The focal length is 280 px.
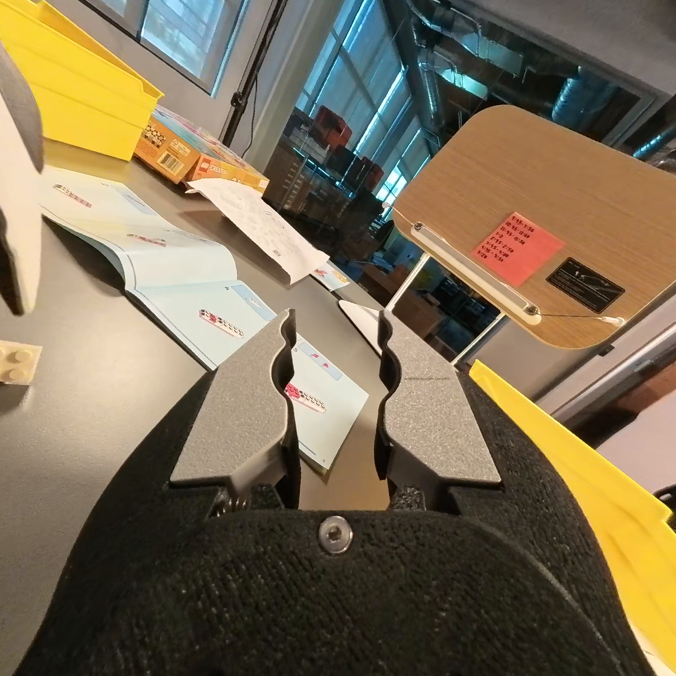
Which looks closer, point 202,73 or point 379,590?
point 379,590

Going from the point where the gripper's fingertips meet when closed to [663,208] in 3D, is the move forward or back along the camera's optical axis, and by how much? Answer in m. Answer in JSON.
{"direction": "forward", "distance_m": 0.177}

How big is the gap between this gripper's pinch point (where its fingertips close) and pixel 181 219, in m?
0.323

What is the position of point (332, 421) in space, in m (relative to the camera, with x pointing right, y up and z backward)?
(-0.005, -0.070, -0.235)

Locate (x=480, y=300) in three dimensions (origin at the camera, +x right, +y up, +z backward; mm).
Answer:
(2031, 536, -4054)

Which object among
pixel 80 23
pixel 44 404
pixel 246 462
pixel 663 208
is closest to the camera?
pixel 246 462

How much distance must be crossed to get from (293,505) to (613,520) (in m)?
0.302

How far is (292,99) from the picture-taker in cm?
310.5

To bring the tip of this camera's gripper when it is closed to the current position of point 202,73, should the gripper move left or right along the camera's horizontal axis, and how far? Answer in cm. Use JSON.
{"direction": "left", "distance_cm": 131.2}

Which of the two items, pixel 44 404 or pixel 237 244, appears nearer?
pixel 44 404

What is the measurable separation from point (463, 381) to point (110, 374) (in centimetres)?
18.0

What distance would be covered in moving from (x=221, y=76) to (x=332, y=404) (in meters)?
3.861

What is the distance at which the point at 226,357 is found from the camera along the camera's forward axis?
0.220m

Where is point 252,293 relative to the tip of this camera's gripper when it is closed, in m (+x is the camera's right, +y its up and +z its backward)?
(-0.096, 0.037, -0.166)

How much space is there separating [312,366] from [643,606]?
0.321 m

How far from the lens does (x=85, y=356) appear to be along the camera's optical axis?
0.157 m

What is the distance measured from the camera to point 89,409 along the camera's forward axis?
0.139m

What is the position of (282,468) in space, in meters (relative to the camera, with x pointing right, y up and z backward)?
(-0.014, -0.034, -0.074)

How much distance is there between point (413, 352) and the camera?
102 mm

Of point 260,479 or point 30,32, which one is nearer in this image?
point 260,479

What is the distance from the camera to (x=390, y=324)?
118mm

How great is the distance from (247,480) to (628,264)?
467mm

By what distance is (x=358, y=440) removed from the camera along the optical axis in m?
0.237

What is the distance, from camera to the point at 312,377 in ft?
0.875

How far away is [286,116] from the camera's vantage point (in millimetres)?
3184

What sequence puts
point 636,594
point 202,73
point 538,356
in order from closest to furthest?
point 636,594, point 202,73, point 538,356

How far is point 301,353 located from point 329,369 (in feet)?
0.112
